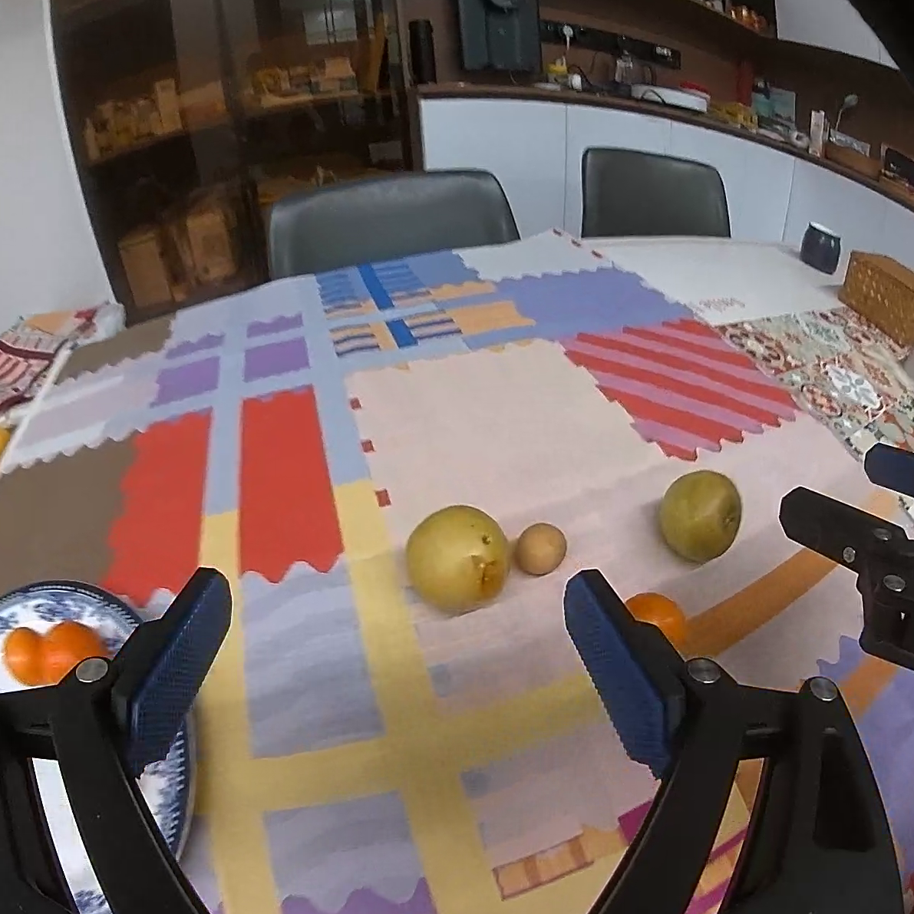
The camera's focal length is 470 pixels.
Ignore everything else; how wide is the small brown fruit? A rough figure will do.
Answer: 0.03 m
distance from camera to the yellow pear at (457, 559)?
A) 0.38 m B) 0.19 m C) 0.73 m D) 0.10 m
Answer: B
In this picture, how far from the camera is the green pear at (701, 515)?
A) 0.20 m B) 0.37 m
Answer: A
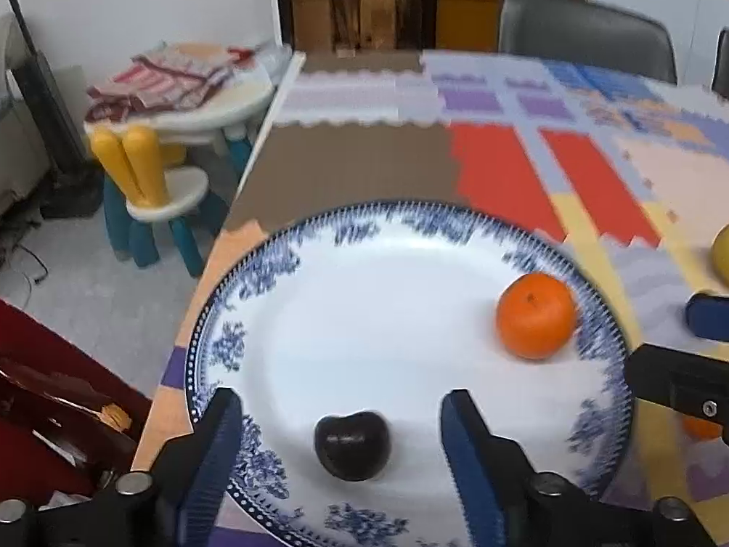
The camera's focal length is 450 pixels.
Ignore everything else; how wide is the dark plum?
A) 0.04 m B) 0.03 m C) 0.06 m D) 0.09 m
Answer: B
distance from camera to the dark plum?
A) 0.04 m B) 0.08 m C) 0.29 m D) 0.16 m
Answer: D
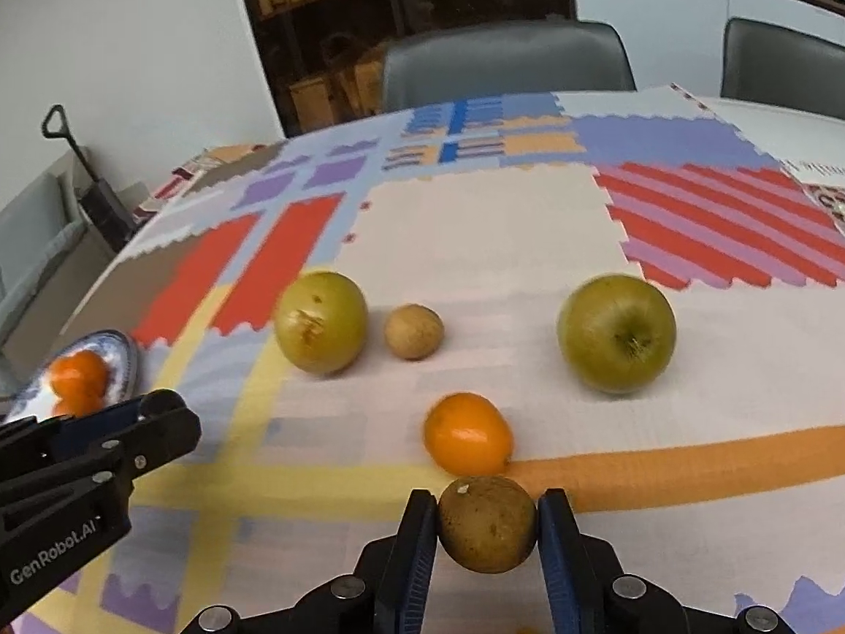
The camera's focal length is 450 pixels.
Ignore everything else; how wide is the small tan fruit at (413, 332)?
A) 0.05 m B) 0.01 m C) 0.10 m D) 0.03 m
Answer: D
distance from camera to the green apple?
A) 0.27 m B) 0.16 m
Answer: B
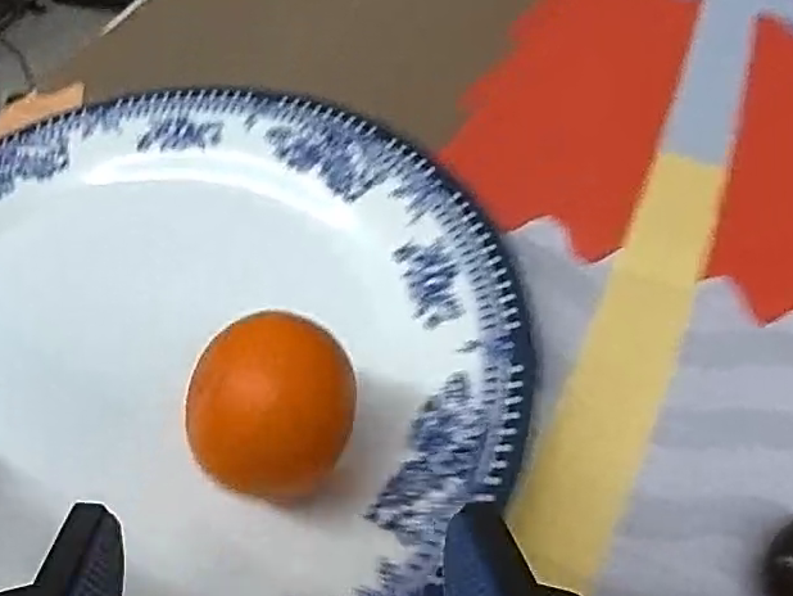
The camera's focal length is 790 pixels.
Ignore everything else; how wide is the orange?
A) 0.33 m B) 0.16 m C) 0.04 m D) 0.08 m
Answer: C
distance from camera to the orange?
A) 0.11 m B) 0.16 m
Answer: B
